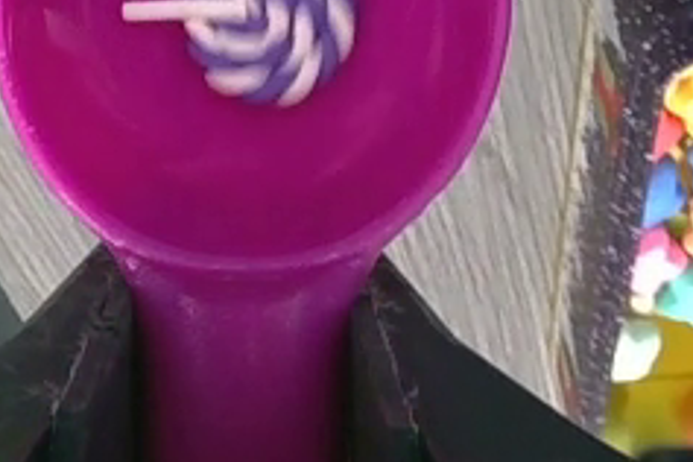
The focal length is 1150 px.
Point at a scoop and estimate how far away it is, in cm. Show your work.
Location: (244, 217)
Edge pixels: (14, 119), (482, 123)
Apparent size = √((482 − 14)² + (123 − 119)²) = 468 px
Real size ≈ 4.9 cm
Depth = focal length × real size / apparent size = 1150 × 4.9 / 468 = 12.0 cm
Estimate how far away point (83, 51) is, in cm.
12.8
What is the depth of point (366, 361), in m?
0.10
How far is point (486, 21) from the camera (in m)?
0.12
